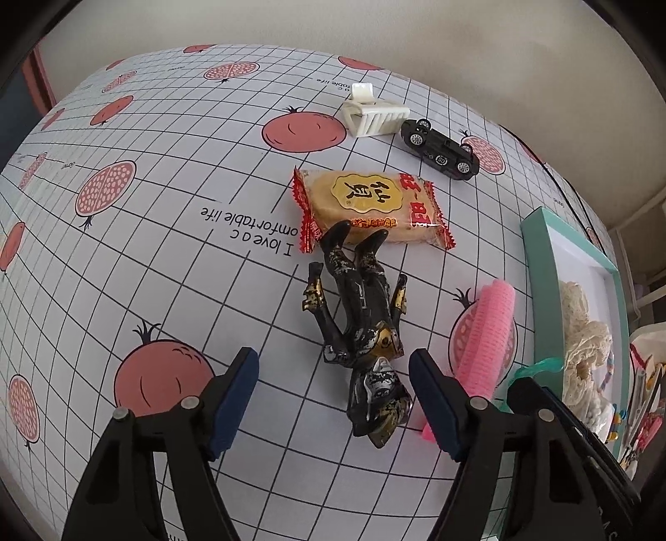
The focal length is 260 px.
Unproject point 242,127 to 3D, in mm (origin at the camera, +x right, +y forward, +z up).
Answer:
(-77, 179, 136)

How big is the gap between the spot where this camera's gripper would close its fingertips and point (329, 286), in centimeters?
3.7

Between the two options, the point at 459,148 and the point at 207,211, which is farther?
the point at 459,148

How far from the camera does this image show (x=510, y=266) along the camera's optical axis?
17.4 centimetres

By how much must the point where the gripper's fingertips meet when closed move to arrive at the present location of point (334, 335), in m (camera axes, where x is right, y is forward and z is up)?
(0.001, -0.020, 0.013)

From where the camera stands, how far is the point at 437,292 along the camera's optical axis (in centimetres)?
15.3

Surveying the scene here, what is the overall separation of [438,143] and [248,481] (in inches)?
10.50

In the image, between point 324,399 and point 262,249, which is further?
point 262,249

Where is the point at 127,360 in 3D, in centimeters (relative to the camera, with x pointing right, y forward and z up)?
(-11.9, 10.8, -4.3)

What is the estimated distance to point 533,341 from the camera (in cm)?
15.5

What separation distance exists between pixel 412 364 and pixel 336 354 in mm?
35

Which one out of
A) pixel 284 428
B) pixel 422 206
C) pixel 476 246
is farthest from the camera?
pixel 476 246

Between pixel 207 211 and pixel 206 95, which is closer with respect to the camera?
pixel 207 211

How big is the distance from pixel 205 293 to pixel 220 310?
1.4cm

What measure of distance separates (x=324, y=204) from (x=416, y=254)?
2.75 inches

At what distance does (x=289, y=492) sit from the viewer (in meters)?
0.101

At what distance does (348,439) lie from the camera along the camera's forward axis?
0.383 ft

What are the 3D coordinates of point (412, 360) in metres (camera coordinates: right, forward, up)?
(0.037, 0.109, -0.034)

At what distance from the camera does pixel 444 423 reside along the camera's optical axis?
0.071 m

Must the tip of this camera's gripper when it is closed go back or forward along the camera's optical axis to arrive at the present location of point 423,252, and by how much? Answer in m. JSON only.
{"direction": "forward", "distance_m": 0.031}

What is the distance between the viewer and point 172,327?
0.121m

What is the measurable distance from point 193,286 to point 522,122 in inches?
21.09

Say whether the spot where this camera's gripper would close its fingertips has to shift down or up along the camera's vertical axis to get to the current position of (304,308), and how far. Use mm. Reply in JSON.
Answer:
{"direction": "up", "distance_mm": 25}

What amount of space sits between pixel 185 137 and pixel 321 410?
0.771 ft

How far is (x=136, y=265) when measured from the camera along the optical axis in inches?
5.03

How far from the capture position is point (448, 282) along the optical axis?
157mm

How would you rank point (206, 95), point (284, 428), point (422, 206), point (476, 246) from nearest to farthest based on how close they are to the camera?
point (284, 428) → point (422, 206) → point (476, 246) → point (206, 95)
